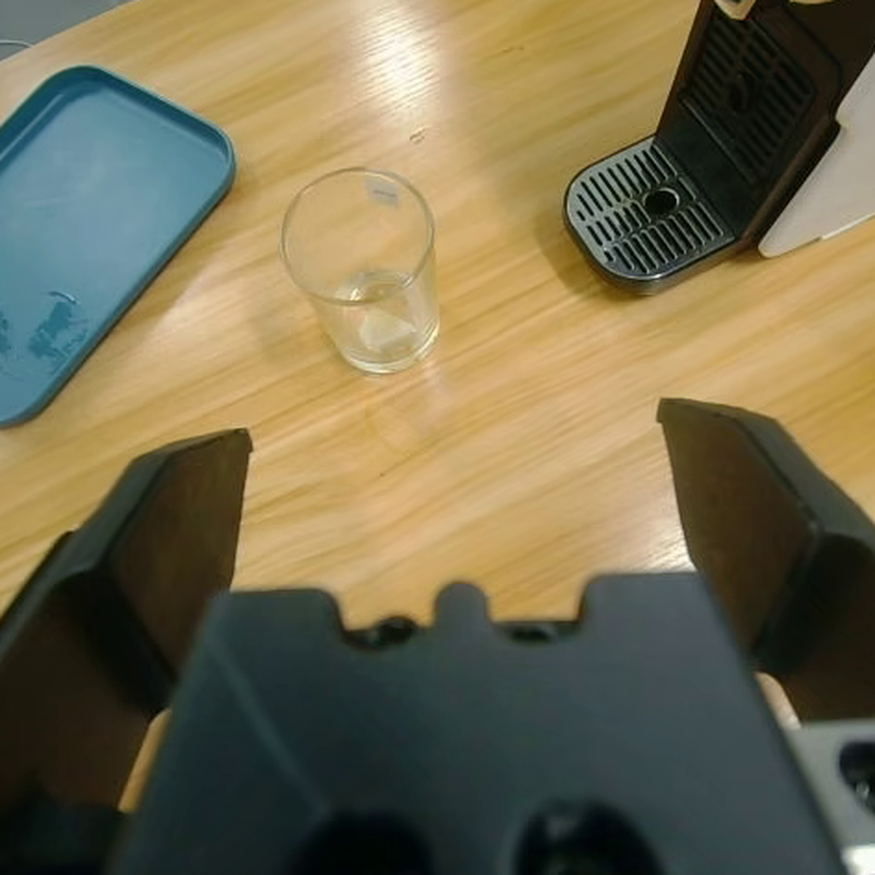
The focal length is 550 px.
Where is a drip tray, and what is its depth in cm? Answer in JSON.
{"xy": [644, 223], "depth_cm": 31.4}
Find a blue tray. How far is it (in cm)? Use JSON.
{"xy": [28, 254], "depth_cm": 35.6}
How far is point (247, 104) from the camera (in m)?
0.38
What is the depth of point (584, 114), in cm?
36.4
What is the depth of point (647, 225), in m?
0.31
